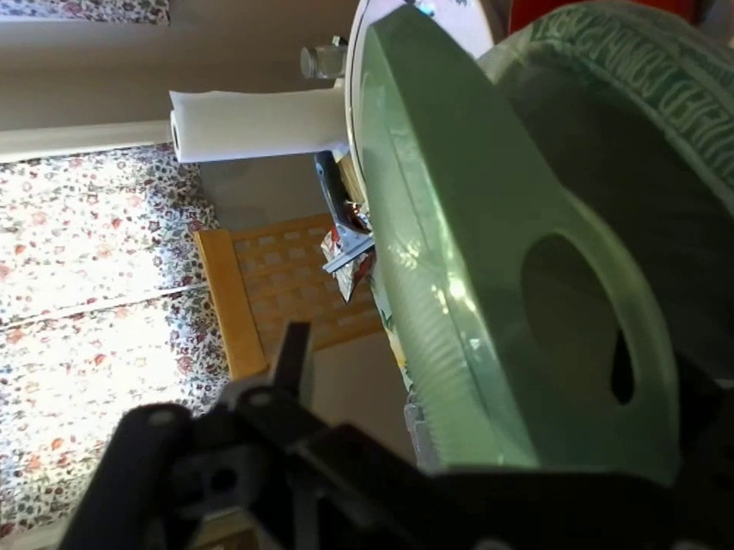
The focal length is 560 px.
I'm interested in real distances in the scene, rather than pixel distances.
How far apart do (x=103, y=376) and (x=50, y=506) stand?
13.06 inches

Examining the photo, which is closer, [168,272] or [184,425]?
[184,425]

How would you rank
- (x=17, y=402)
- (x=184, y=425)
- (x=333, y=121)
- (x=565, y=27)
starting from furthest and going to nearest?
(x=17, y=402) > (x=333, y=121) > (x=565, y=27) > (x=184, y=425)

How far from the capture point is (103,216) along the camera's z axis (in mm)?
1688

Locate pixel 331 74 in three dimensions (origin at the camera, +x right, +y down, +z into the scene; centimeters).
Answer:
(-4.9, -27.5, 76.7)

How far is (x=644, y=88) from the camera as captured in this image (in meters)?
0.188

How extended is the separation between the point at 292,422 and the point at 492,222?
0.068 metres

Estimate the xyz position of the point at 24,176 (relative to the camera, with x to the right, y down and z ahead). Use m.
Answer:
(-1.027, -0.294, 1.666)

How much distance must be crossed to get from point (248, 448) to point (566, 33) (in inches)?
7.72

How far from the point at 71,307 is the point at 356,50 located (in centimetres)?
122.1

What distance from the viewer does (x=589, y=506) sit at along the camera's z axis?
0.088m

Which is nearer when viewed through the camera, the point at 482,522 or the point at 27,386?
the point at 482,522

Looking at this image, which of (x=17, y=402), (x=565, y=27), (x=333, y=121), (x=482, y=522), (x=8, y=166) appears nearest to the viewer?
(x=482, y=522)

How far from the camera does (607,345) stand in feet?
0.456

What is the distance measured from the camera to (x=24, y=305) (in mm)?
1519

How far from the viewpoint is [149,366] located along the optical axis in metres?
1.552

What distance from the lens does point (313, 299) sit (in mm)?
1443

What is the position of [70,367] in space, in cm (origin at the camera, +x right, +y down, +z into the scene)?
(-79.2, 24.7, 148.9)

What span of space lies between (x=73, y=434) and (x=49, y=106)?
3.515ft

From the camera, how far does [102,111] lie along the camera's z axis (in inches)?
73.37

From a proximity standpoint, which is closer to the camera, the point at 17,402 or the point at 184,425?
the point at 184,425

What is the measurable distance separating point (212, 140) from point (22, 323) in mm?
1029

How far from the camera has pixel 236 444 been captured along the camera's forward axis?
0.111 meters
